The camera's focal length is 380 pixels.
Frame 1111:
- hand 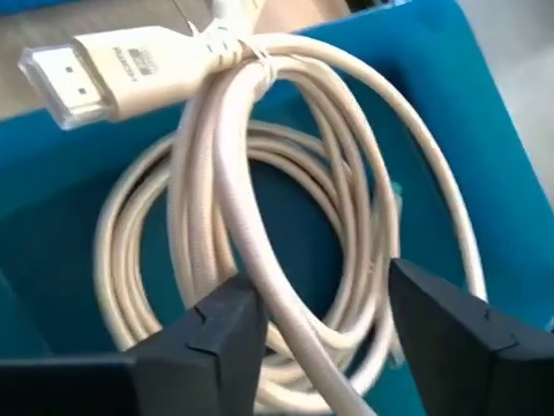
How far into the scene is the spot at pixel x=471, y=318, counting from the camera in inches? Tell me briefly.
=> About 2.7in.
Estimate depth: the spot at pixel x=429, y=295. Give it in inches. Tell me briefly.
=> Close to 3.1in.
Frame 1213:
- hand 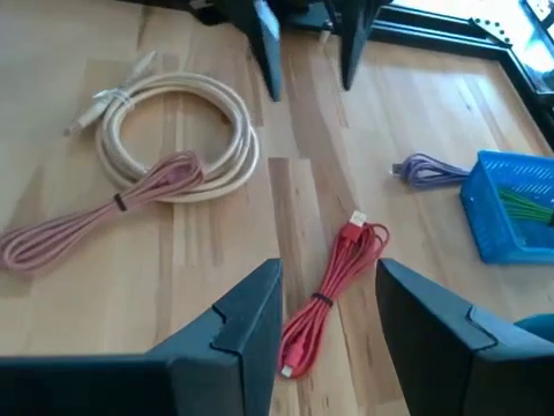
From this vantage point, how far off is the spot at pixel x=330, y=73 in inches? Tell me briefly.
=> It's about 18.4in away.
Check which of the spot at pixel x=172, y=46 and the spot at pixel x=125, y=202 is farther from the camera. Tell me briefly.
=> The spot at pixel x=172, y=46 is the more distant one.
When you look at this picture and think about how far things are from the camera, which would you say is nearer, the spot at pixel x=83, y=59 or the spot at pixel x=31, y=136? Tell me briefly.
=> The spot at pixel x=31, y=136 is closer to the camera.
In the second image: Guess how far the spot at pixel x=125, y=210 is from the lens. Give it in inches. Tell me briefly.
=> Approximately 11.8in.
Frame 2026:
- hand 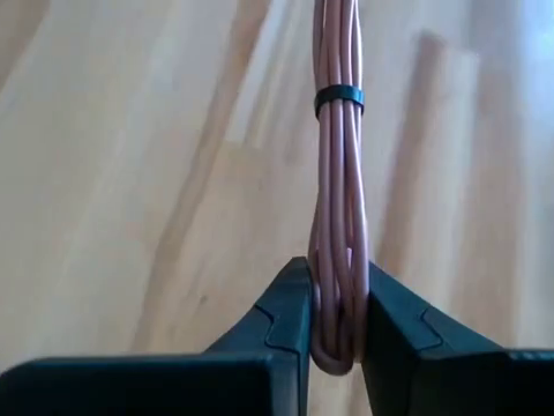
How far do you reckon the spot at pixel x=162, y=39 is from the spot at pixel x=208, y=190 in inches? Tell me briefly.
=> Approximately 3.1in.
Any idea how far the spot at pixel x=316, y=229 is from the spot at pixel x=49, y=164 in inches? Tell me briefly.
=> Roughly 4.9in in a straight line.
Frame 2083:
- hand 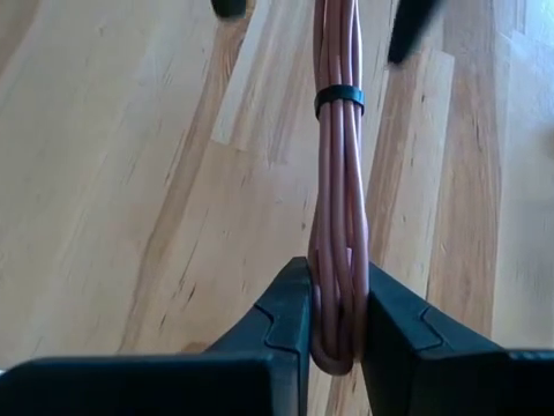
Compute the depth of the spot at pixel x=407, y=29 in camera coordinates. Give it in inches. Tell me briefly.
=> About 3.7in from the camera.
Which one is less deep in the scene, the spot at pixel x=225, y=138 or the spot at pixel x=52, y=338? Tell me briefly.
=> The spot at pixel x=52, y=338 sits closer.
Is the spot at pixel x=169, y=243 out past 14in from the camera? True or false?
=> false
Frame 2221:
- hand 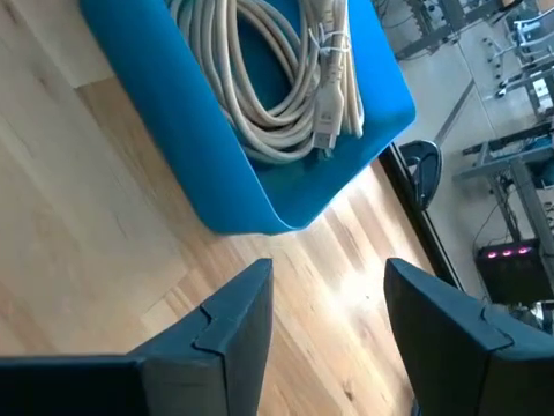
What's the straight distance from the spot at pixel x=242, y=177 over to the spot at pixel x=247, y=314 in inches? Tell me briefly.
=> Best guess: 5.0in.
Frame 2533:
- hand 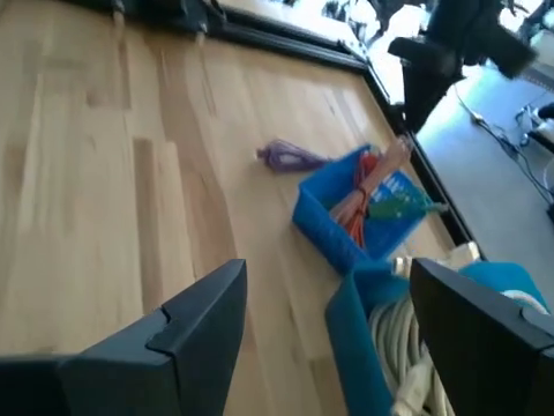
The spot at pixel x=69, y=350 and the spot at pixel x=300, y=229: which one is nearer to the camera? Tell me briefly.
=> I'd say the spot at pixel x=69, y=350.
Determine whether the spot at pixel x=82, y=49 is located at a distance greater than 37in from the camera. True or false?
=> false
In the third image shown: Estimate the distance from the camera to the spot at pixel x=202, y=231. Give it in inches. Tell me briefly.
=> I'd estimate 6.6in.
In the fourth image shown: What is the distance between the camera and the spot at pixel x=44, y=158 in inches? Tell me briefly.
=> Around 6.6in.
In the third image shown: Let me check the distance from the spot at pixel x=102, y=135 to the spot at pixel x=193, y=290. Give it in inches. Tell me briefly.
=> 3.1in
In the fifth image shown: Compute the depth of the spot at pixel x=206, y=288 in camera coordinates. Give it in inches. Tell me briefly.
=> Its depth is about 9.1in.
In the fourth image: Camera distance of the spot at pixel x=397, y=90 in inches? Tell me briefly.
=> The spot at pixel x=397, y=90 sits about 8.8in away.
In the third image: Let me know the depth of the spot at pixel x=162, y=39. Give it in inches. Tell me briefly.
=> I'd say 7.4in.
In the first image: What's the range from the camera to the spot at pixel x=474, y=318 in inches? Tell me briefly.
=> Maybe 2.7in.
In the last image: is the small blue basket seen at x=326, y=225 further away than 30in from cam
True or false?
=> false
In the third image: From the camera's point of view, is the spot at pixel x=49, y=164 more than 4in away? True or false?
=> true
